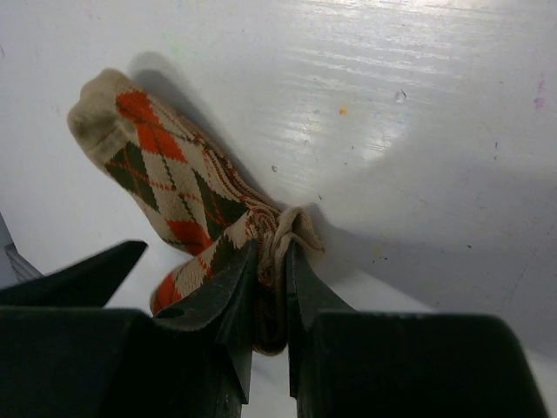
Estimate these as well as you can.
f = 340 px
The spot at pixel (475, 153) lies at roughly 104 mm from the camera.
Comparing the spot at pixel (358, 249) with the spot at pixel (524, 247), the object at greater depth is the spot at pixel (358, 249).
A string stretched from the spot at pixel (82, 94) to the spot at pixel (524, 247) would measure 206 mm.
